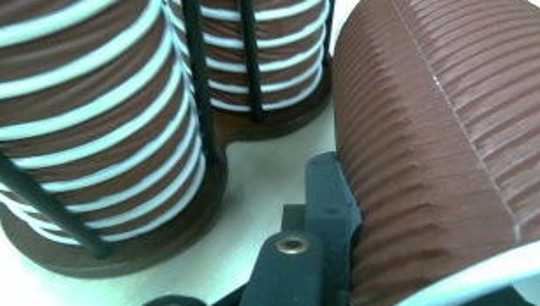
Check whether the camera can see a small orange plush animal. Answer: No
The cup near <502, 125> is less than 0.05 m from camera, true? Answer: No
Depth reading at point <352, 296> in meters? Answer: It's about 0.077 m away.
Report the depth value at point <220, 287>. Answer in meters. Answer: Estimated at 0.173 m.
